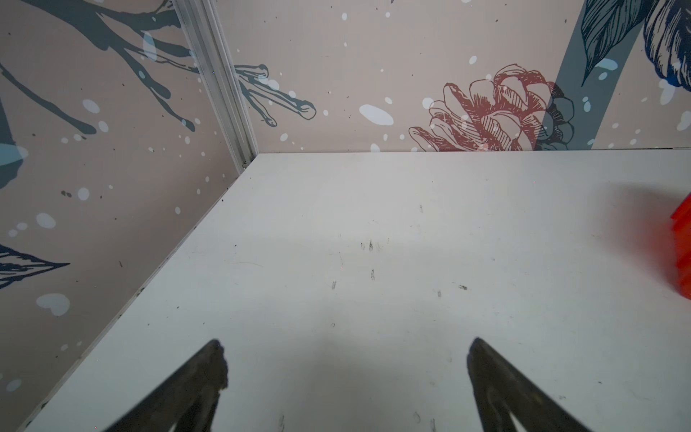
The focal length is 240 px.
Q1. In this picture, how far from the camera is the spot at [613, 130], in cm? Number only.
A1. 39.9

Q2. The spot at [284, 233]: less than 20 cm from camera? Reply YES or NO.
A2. NO

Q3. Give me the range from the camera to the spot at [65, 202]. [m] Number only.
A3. 0.245

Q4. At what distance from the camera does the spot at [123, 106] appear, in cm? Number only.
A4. 29.3

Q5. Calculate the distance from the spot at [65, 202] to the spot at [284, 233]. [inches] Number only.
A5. 8.6

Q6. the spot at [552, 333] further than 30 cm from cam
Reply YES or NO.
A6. NO

